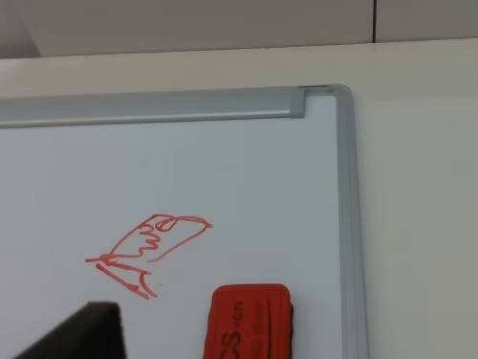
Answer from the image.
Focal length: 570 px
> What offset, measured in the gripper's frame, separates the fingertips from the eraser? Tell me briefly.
The eraser is 0.043 metres left, 0.175 metres down and 0.210 metres forward.
